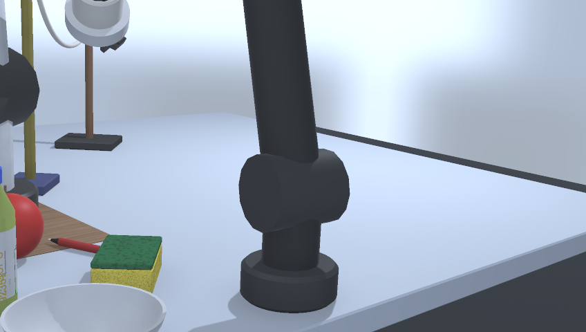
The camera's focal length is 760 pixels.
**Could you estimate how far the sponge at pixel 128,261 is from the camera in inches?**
28.1

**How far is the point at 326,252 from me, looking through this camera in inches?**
34.4

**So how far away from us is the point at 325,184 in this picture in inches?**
27.3

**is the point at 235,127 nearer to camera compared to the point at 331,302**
No.

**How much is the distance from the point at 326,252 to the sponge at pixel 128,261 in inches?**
9.9

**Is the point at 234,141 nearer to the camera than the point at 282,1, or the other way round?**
point at 282,1

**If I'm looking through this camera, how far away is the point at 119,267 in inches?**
27.8

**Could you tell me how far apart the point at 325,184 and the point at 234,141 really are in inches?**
33.7

